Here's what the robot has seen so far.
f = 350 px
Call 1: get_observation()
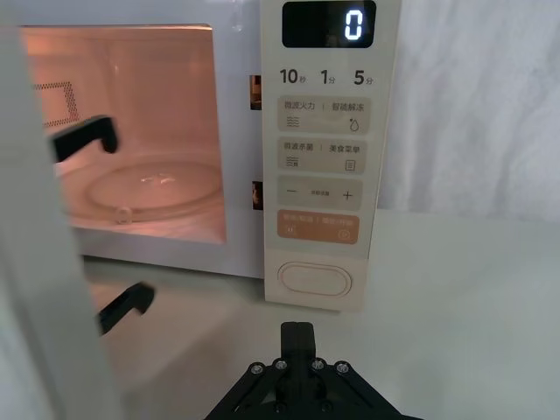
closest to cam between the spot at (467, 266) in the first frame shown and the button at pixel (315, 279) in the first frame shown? From the camera's viewpoint, the closer of the spot at (467, 266) in the first frame shown and the button at pixel (315, 279) in the first frame shown is the button at pixel (315, 279) in the first frame shown.
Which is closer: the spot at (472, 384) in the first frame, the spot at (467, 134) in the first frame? Between the spot at (472, 384) in the first frame and the spot at (467, 134) in the first frame, the one that comes first in depth is the spot at (472, 384) in the first frame.
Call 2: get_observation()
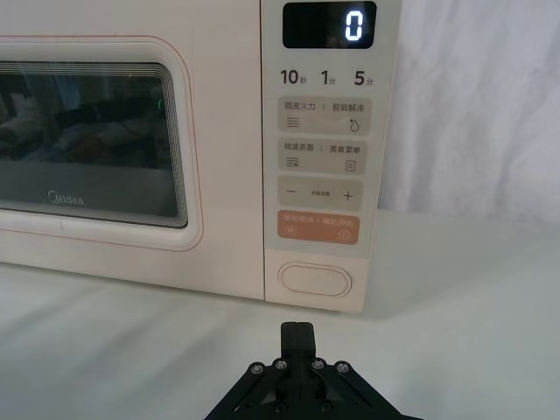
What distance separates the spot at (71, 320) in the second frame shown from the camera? The distance between the lens and the spot at (71, 320) in the second frame shown is 28.3cm.
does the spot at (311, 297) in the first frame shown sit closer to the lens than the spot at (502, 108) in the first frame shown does yes
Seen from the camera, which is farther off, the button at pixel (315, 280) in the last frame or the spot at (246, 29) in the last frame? Out of the button at pixel (315, 280) in the last frame and the spot at (246, 29) in the last frame, the one further from the camera is the button at pixel (315, 280) in the last frame.
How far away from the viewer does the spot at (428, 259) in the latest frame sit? The spot at (428, 259) in the latest frame has a depth from the camera of 37.5cm.
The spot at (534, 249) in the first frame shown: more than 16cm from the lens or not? yes
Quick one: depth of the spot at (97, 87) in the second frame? The spot at (97, 87) in the second frame lies at roughly 24.5cm from the camera.
